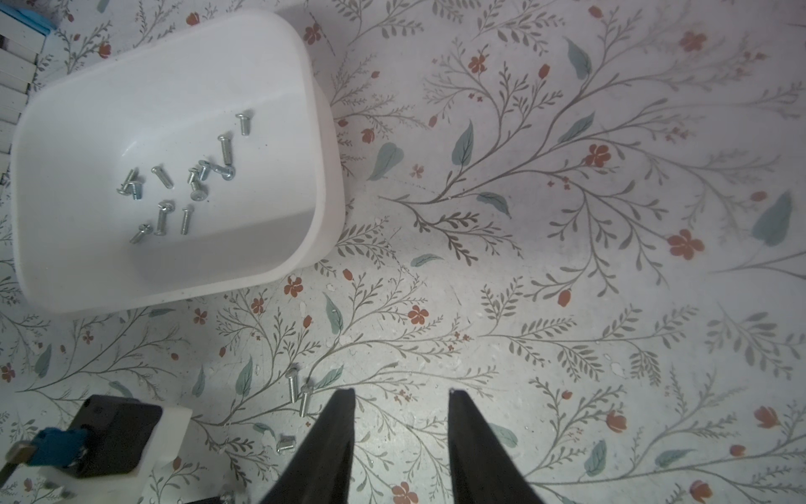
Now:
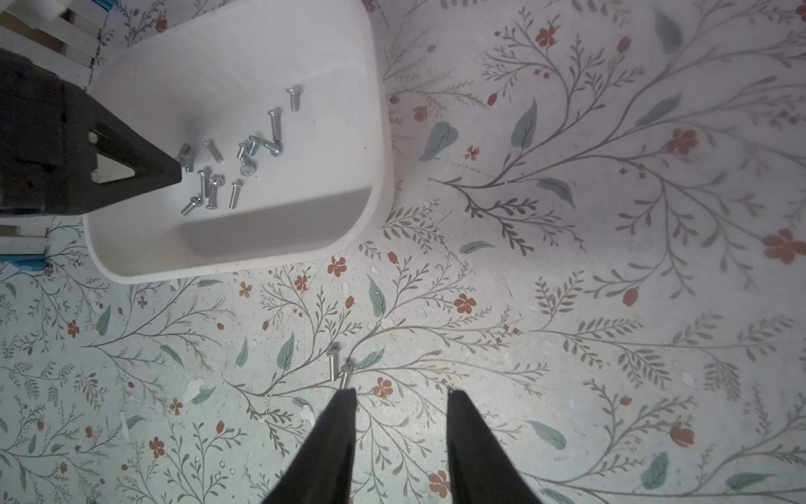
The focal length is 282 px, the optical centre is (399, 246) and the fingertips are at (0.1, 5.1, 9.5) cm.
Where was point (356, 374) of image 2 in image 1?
[316, 394]
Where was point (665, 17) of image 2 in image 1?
[577, 47]
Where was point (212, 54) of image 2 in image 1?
[155, 83]
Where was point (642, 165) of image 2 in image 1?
[566, 178]
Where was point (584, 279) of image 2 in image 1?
[523, 284]
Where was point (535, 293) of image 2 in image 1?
[481, 300]
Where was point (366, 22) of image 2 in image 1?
[302, 51]
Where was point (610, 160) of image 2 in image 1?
[539, 174]
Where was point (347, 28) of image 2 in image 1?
[289, 57]
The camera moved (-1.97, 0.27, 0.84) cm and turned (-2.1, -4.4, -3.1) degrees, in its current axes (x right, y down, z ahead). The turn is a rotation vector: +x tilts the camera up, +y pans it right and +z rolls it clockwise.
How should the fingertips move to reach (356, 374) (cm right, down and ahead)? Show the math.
In image 1: (316, 394)
Lens distortion: small
Corrected for the turn = (316, 394) rotated by (2.1, 4.4, 3.1) degrees = (333, 374)
Parallax in x = 333 - 356 = -23 px
Pixels from centre = 333 - 399 = -66 px
Depth = (focal length * move right - pixels from centre * move ahead) / parallax = (282 * (-1.97) - (-66) * 0.84) / (-23) = (-555.54 - (-55.44)) / (-23) = -500.1 / (-23) = 21.7 cm
Right of the camera ~ -3.3 cm
Down from the camera ~ 9.2 cm
Offset = (right, down, depth) - fingertips = (-3.3, 9.2, 21.7) - (0.1, 5.1, 9.5) = (-3.4, 4.1, 12.2) cm
Would closing now pinch that exact spot? no
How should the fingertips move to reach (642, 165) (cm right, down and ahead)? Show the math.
In image 1: (566, 178)
Lens distortion: small
Corrected for the turn = (566, 178) rotated by (2.1, 4.4, 3.1) degrees = (602, 173)
Parallax in x = 602 - 642 = -40 px
Pixels from centre = 602 - 399 = 203 px
Depth = (focal length * move right - pixels from centre * move ahead) / parallax = (282 * (-1.97) - 203 * 0.84) / (-40) = (-555.54 - 170.52) / (-40) = -726.06 / (-40) = 18.2 cm
Right of the camera ~ 15.7 cm
Down from the camera ~ -4.9 cm
Offset = (right, down, depth) - fingertips = (15.7, -4.9, 18.2) - (0.1, 5.1, 9.5) = (15.6, -10.0, 8.7) cm
Would closing now pinch that exact spot? no
